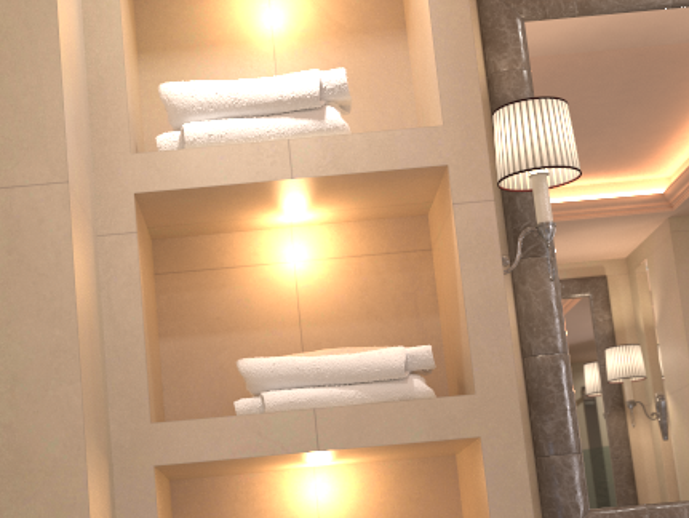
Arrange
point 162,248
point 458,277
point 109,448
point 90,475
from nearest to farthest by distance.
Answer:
point 90,475 < point 109,448 < point 458,277 < point 162,248

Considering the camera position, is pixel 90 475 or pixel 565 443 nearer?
pixel 90 475

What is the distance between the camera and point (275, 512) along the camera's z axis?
2.95m

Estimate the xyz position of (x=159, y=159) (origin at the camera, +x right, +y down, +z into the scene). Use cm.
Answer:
(-36, -19, 272)

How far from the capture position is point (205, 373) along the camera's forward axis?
9.86ft

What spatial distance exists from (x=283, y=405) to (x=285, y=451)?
98mm

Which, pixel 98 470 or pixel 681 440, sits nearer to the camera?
pixel 98 470

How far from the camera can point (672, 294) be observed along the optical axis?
10.5 feet

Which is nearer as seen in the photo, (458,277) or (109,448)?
(109,448)

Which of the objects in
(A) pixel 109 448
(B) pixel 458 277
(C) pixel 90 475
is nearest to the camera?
(C) pixel 90 475

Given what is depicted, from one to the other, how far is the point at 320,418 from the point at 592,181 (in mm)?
987

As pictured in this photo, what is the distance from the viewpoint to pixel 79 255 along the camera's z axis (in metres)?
2.37

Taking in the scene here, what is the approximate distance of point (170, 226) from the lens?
9.75 ft

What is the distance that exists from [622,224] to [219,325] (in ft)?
3.07

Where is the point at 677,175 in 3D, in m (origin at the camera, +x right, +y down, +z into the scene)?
(0.75, -0.19, 3.26)

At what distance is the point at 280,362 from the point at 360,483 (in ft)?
1.35

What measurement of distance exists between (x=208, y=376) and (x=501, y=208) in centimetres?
78

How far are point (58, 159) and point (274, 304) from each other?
832mm

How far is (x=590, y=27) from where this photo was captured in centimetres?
333

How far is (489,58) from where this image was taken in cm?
329

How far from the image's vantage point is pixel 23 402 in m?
2.24

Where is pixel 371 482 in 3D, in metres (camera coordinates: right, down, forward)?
(0.06, 0.47, 2.97)

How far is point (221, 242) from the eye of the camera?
3072mm
